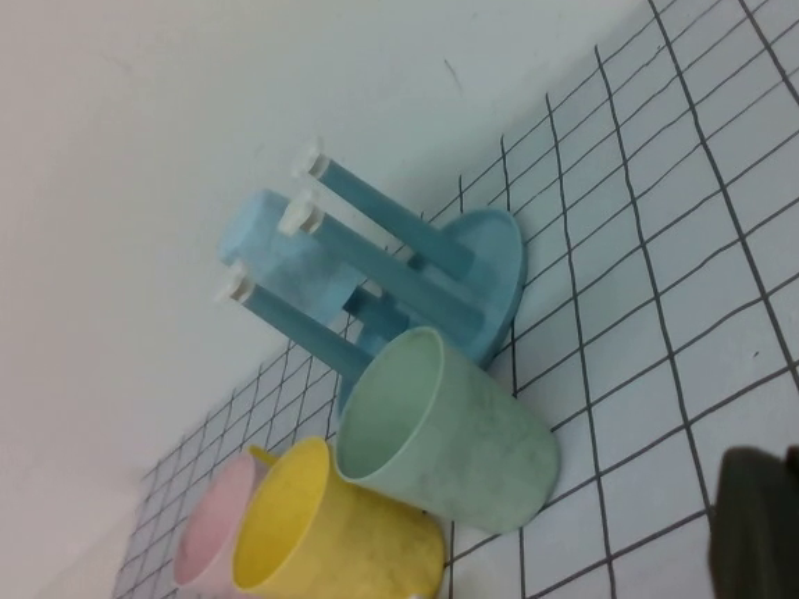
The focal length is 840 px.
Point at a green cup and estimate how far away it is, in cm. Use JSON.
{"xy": [434, 438], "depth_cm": 32.9}
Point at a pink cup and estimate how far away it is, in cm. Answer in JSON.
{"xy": [227, 488], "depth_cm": 43.9}
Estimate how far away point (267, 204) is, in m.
0.502
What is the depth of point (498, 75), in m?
0.586
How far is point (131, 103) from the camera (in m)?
0.593
